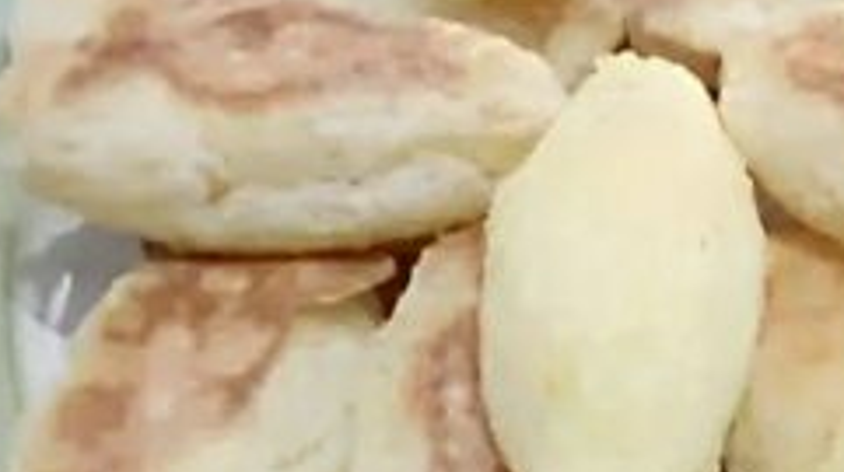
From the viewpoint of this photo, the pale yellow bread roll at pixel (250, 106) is 0.53 m away.
